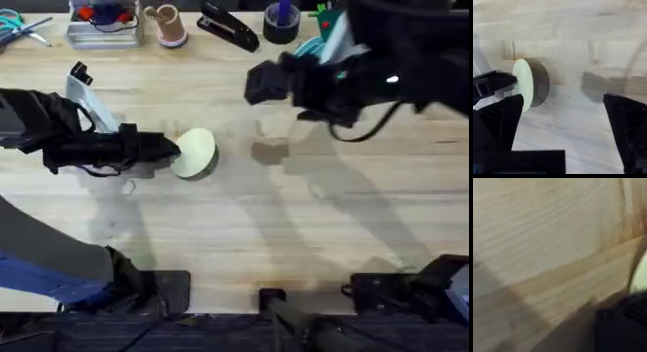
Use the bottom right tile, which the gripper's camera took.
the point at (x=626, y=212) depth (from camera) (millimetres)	181
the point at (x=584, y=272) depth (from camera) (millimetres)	155
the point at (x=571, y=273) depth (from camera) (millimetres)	147
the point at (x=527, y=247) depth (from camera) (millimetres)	123
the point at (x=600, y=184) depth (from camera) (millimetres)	158
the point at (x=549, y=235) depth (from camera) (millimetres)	132
